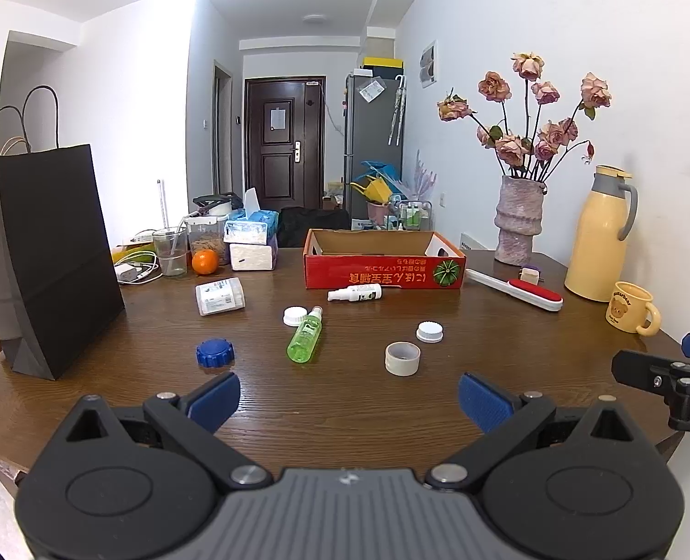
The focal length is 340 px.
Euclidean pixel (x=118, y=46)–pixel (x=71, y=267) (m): 3.26
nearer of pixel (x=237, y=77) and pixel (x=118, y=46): pixel (x=118, y=46)
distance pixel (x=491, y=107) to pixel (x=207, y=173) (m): 2.95
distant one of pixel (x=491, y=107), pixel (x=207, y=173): pixel (x=207, y=173)
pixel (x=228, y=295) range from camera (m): 0.57
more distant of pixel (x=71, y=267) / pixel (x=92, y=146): pixel (x=92, y=146)
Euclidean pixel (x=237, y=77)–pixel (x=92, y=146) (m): 2.39
